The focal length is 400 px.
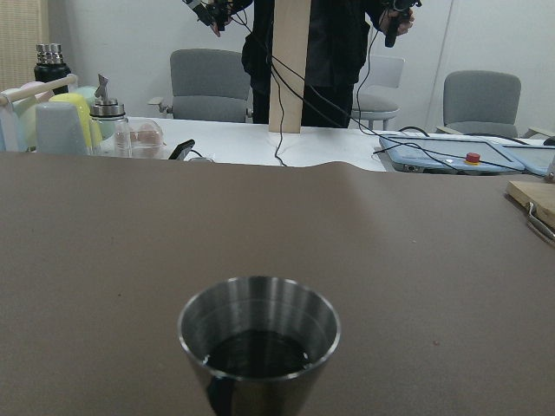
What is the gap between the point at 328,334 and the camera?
0.408 ft

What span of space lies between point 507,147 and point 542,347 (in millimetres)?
935

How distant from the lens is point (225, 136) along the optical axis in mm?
1117

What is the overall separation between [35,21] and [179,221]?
2.148m

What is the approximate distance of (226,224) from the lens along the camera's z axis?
423mm

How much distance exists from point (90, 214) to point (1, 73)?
2.149 metres

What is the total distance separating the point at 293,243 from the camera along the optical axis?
0.394 meters

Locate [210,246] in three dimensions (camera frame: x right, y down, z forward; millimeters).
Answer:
(-64, 34, 380)

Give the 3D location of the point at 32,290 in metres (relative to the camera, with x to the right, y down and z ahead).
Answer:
(-0.187, 0.061, 0.306)

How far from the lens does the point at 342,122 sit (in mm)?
1517

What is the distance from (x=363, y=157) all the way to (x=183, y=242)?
721 millimetres

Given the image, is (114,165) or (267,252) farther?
(114,165)

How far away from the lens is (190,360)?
0.110m

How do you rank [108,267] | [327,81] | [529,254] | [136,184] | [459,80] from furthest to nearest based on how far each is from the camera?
[459,80]
[327,81]
[136,184]
[529,254]
[108,267]

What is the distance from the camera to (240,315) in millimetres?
139

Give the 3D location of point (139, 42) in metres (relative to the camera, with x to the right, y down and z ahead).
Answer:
(-0.783, -0.946, 2.275)

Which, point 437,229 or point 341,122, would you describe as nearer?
point 437,229

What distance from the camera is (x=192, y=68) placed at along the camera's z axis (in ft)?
7.216

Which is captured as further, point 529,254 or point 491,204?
point 491,204

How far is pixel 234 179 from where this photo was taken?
0.537 m

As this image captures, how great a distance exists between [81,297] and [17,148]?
44.3 centimetres

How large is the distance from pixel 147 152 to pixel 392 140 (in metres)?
0.566

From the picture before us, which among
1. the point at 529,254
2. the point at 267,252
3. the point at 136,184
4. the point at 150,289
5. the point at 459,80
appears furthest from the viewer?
the point at 459,80
